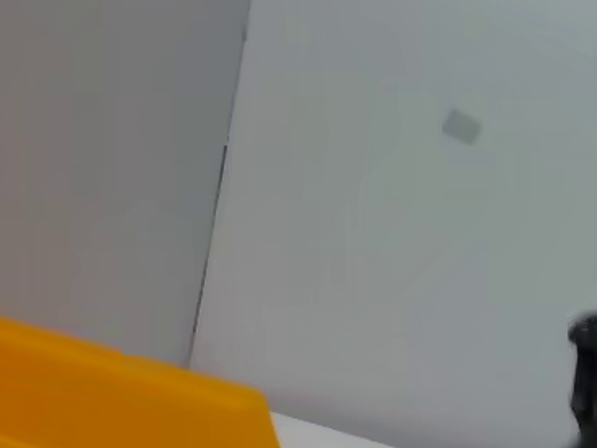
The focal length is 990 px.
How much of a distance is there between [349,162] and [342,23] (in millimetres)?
120

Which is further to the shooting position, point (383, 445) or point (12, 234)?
point (383, 445)

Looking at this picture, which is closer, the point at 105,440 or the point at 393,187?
the point at 105,440

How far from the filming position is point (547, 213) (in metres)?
0.812

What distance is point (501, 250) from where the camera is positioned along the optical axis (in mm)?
827

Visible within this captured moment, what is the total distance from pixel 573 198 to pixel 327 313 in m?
0.235

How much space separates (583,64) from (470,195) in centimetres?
14.2

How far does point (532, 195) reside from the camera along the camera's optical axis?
2.671 ft

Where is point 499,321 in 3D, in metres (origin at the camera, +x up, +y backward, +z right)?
(-0.082, -0.833, 0.169)

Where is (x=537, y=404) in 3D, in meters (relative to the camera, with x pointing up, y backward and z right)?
(-0.151, -0.829, 0.199)

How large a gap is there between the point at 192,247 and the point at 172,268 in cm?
3.4

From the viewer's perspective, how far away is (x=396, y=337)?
33.94 inches

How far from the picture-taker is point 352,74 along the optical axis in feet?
2.796

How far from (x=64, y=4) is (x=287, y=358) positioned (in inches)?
15.88

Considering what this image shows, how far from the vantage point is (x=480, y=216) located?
83.0 cm

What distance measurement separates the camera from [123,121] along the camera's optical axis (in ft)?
2.319

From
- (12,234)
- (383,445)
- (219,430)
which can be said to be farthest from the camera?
(383,445)

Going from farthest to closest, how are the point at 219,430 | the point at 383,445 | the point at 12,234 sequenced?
1. the point at 383,445
2. the point at 12,234
3. the point at 219,430

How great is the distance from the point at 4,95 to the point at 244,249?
14.08 inches

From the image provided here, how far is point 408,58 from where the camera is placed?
32.89 inches

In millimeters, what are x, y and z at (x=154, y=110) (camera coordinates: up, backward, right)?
(84, -745, -106)

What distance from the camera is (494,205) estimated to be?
82.5 centimetres

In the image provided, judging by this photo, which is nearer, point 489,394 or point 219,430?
point 219,430
